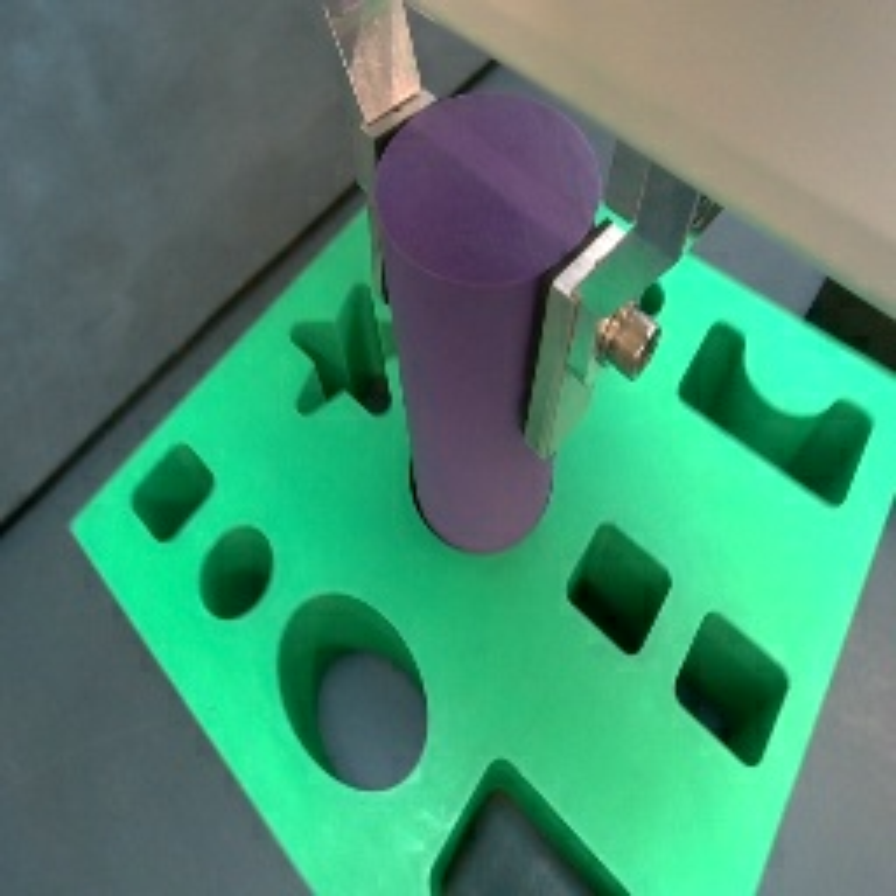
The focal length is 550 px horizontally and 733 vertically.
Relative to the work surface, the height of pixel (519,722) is 5.0 cm.
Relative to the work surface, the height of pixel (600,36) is 18.6 cm.
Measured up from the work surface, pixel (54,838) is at 0.0 cm.
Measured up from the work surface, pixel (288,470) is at 4.9 cm.
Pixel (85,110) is 7.5 cm above the work surface.
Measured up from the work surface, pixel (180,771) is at 0.0 cm.
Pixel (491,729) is 5.0 cm above the work surface.
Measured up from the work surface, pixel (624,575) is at 3.3 cm.
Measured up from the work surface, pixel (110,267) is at 3.8 cm.
